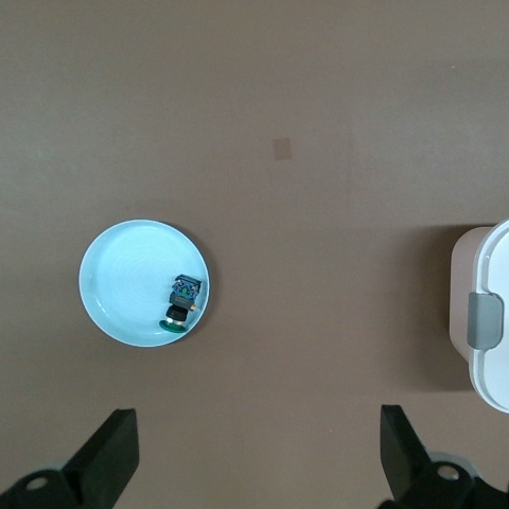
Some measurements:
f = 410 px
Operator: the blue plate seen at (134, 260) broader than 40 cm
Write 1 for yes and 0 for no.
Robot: 0
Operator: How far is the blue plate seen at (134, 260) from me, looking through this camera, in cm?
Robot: About 59.4 cm
